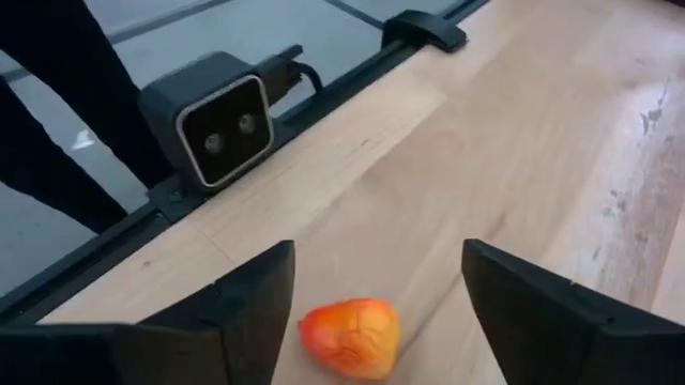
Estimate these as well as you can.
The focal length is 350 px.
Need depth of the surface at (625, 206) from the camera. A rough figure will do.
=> I'd say 18 cm.
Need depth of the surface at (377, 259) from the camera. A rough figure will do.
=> I'd say 15 cm.
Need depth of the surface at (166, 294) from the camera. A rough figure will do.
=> I'd say 14 cm.
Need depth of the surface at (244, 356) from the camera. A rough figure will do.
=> I'd say 7 cm.
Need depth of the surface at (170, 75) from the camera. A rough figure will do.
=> I'd say 14 cm.
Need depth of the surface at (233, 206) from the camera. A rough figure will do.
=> I'd say 17 cm.
